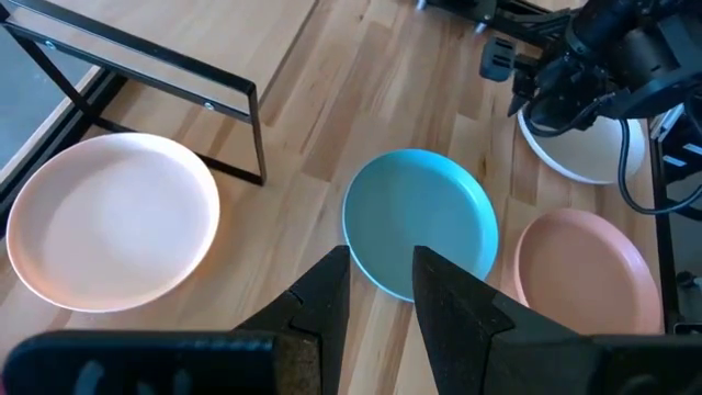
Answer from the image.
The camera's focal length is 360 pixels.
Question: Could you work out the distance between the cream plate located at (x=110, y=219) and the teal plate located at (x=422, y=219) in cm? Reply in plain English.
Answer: Measured in 3D, the distance from the cream plate located at (x=110, y=219) to the teal plate located at (x=422, y=219) is 34 centimeters.

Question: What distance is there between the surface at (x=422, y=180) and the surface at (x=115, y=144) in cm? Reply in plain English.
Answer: The surface at (x=115, y=144) lies at a distance from the surface at (x=422, y=180) of about 35 centimeters.

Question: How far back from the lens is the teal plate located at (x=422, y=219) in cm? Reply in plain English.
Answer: In camera coordinates, the teal plate located at (x=422, y=219) has a depth of 43 centimeters.

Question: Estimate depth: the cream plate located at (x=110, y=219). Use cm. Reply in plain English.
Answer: The estimated depth of the cream plate located at (x=110, y=219) from the camera is 36 centimeters.

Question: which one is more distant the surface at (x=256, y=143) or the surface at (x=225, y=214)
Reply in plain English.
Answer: Of the surface at (x=256, y=143) and the surface at (x=225, y=214), the one farther from the camera is the surface at (x=225, y=214).

